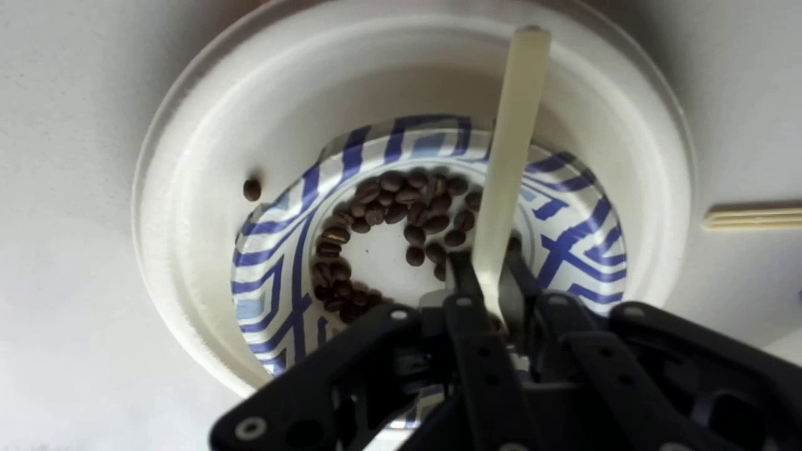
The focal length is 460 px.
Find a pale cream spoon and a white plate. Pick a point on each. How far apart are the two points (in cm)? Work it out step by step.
Pale cream spoon: at (510, 144), depth ≈ 13.4 cm
White plate: at (178, 207), depth ≈ 15.9 cm
Gap in the image plane ≈ 11.0 cm
Depth gap = 15.9 - 13.4 = 2.5 cm
Total distance = sqrt(gap in the image plane^2 + depth gap^2) = sqrt(11.0^2 + 2.5^2) = 11.3 cm
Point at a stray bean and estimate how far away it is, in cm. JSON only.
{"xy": [252, 189], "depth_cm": 17.0}
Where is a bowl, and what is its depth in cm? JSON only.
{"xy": [270, 294], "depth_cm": 16.6}
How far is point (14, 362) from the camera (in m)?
0.23
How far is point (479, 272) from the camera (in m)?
0.15
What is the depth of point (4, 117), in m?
0.16
